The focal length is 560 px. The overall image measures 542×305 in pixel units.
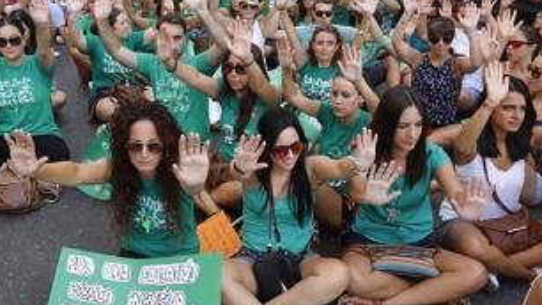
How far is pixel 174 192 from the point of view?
3.19 meters

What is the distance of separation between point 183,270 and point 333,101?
154 centimetres

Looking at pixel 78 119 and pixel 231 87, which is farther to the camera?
pixel 78 119

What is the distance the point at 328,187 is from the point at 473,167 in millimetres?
926

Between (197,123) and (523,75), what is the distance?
108 inches

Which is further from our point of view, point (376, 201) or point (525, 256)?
point (525, 256)

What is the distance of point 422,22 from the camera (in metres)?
6.21

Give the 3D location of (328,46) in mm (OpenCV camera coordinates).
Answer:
(466, -874, 4592)

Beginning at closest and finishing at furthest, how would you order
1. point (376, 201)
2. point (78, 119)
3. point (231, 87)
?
point (376, 201) → point (231, 87) → point (78, 119)

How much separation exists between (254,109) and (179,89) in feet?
2.35

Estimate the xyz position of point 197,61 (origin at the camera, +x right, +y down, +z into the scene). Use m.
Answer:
(-0.62, -0.76, 4.57)

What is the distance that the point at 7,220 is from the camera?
4236 millimetres

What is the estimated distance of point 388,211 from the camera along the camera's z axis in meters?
3.37

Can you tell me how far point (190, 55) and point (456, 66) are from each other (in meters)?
2.46

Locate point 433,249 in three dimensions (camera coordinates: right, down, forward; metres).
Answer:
(0.95, 0.56, 3.41)

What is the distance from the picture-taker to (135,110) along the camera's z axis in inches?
122

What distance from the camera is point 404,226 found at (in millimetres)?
3382

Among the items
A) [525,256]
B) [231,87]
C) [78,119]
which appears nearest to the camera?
[525,256]

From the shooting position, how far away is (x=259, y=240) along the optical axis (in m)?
3.31

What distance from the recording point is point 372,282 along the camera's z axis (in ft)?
10.8

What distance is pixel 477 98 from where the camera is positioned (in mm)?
5215

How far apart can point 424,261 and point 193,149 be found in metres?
1.48

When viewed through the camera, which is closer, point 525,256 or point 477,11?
point 525,256
